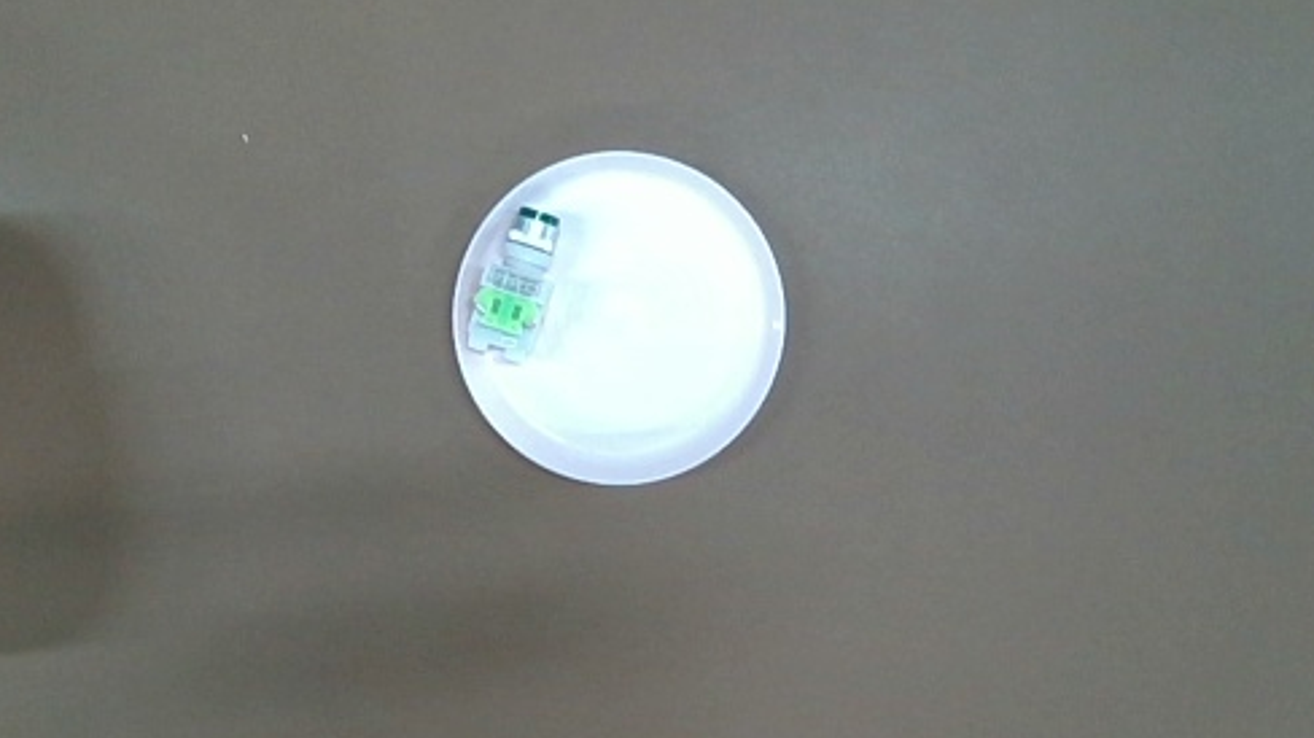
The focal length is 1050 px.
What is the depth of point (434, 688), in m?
0.62
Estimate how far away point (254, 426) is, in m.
0.61
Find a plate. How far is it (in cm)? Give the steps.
Location: (655, 359)
Endpoints: (453, 317), (784, 317)
Size in pixels = 784 - 453 = 331 px
Actual size ≈ 18.4 cm
Distance from the camera = focal length · actual size / size in pixels = 1050 · 18.4 / 331 = 58.4 cm
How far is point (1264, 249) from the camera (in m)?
0.58
